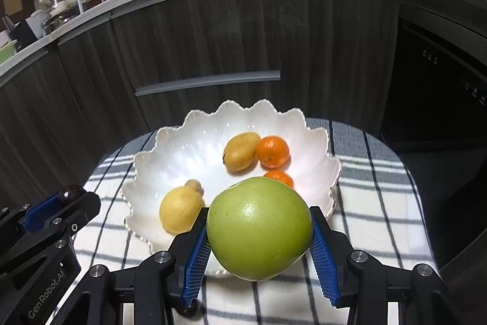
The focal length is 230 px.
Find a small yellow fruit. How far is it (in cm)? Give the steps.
Pixel: (240, 149)
Edges: (235, 172), (245, 132)
Apparent size = sqrt((245 - 235)^2 + (172 - 132)^2) = 41 px
Physical size: about 6.5 cm
Depth = focal length * physical size / apparent size = 230 * 6.5 / 41 = 36.5 cm
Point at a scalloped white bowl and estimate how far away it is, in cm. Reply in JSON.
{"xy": [188, 151], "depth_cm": 37.2}
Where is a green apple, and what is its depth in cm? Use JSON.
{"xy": [259, 224], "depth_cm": 8.5}
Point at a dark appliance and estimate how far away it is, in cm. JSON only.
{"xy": [457, 124], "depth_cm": 37.6}
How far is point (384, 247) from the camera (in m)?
0.24
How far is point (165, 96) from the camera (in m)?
0.84
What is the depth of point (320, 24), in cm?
63.7
